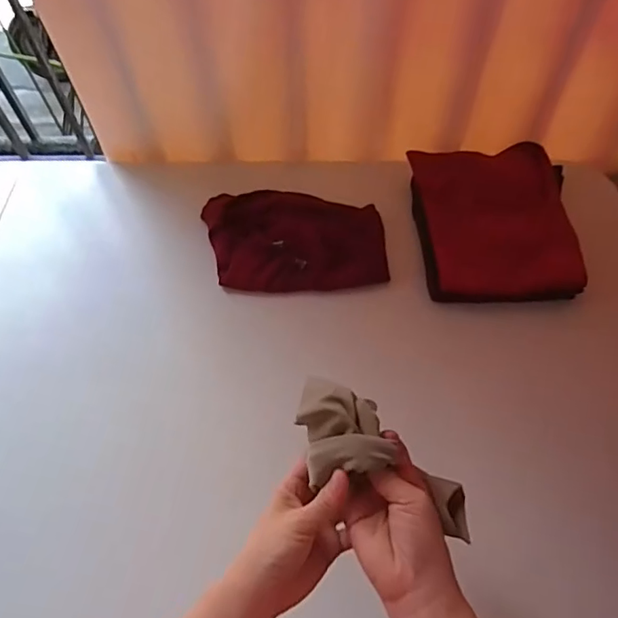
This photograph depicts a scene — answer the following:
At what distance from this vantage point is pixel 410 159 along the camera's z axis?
75.5 cm

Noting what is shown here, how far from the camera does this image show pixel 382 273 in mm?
699

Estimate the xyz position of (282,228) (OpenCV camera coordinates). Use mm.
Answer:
(-36, -109, 700)

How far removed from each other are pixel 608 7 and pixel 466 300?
0.383m

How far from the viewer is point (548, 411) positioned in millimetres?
645

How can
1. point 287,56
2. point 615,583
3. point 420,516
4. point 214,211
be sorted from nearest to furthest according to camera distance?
point 420,516, point 615,583, point 287,56, point 214,211

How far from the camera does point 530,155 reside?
72.6 centimetres

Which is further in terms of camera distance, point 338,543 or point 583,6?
point 583,6

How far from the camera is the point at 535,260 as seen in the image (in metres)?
0.659

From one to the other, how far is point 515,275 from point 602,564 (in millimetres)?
327

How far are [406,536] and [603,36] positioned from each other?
639mm

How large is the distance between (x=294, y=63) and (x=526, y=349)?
1.547 feet

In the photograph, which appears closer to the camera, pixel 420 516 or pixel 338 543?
pixel 420 516

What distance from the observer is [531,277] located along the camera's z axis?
66.5 centimetres

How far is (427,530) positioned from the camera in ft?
1.196

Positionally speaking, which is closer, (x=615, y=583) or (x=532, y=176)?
(x=615, y=583)

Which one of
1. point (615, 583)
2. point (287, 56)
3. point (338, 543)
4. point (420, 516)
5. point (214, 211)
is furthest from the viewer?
point (214, 211)

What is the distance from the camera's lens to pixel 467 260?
681 mm

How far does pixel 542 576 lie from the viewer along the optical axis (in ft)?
1.968

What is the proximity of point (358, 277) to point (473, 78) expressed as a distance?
305 millimetres

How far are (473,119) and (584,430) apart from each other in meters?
0.430

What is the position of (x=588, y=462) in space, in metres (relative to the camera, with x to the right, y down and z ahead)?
(0.314, 0.172, 0.614)

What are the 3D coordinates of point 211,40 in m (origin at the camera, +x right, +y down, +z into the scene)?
(-0.121, -0.336, 0.633)
